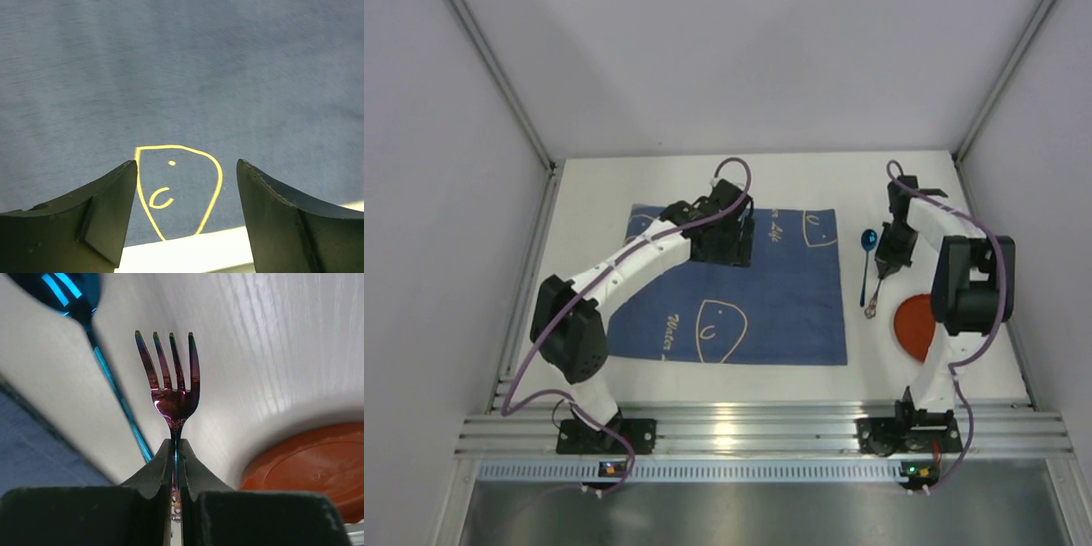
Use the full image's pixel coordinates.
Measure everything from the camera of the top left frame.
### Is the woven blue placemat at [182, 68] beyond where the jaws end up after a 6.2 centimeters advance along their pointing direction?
yes

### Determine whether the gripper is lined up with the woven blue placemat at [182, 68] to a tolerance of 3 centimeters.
yes

